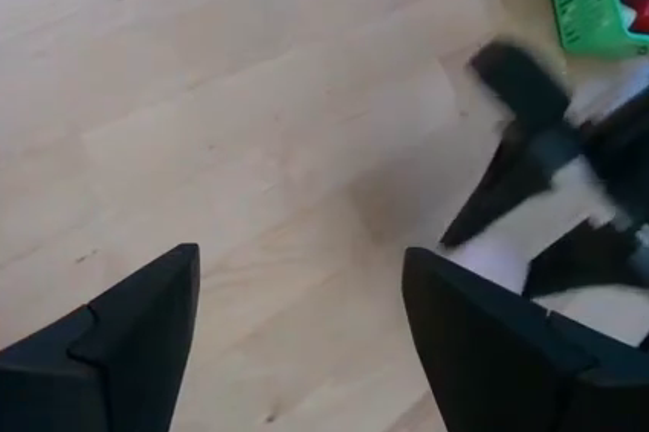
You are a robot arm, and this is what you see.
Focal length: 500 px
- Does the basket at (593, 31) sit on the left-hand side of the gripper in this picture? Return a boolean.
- False
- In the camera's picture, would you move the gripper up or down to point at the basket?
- Up.
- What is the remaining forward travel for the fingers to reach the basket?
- 33.2 centimetres.
